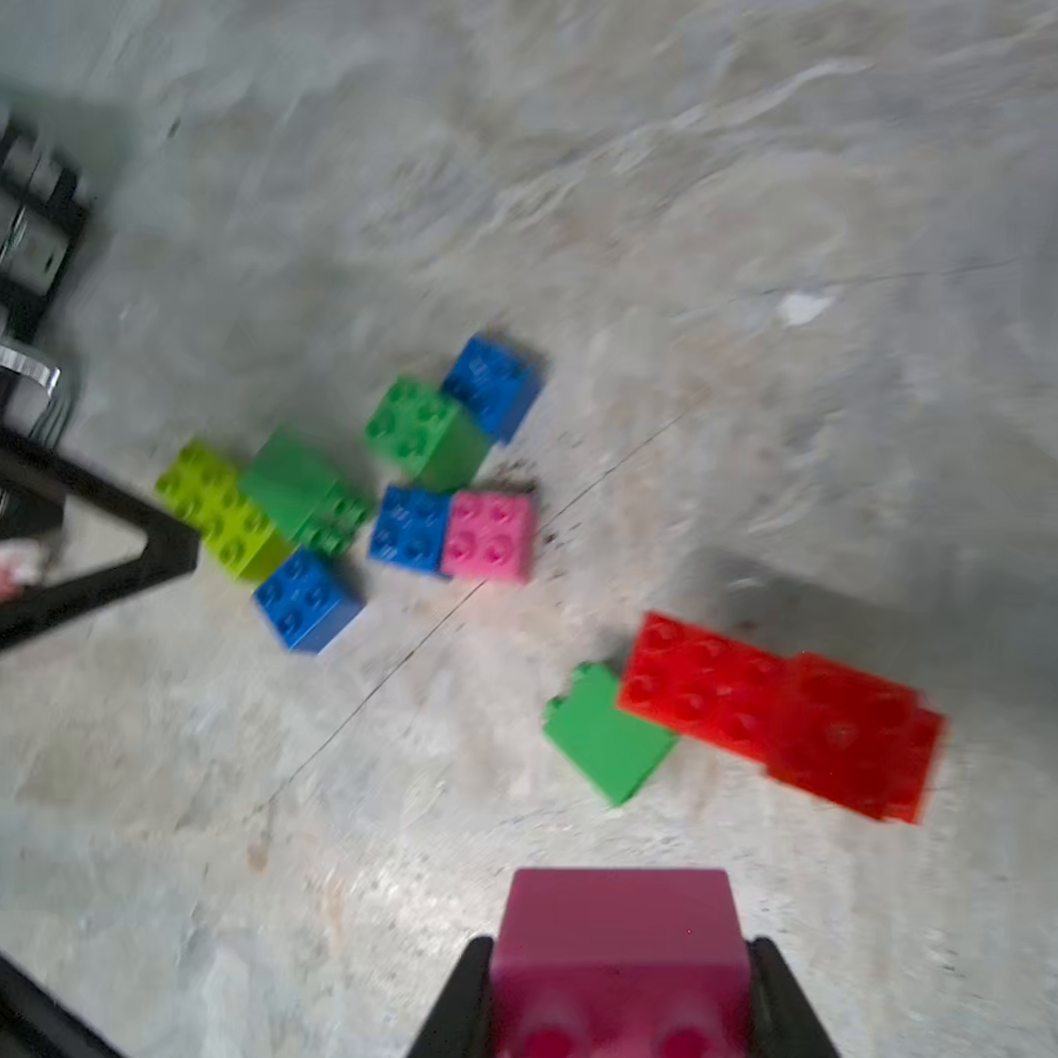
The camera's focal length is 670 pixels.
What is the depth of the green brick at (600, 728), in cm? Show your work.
Real size ≈ 4.0 cm
Endpoints: (566, 695), (649, 775)
Size in the image = √((649 - 566)² + (775 - 695)²) = 115 px
Distance = focal length × real size / size in the image = 670 × 4.0 / 115 = 23.3 cm
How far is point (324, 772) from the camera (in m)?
0.29
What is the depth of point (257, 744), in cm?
29.9
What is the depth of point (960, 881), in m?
0.24
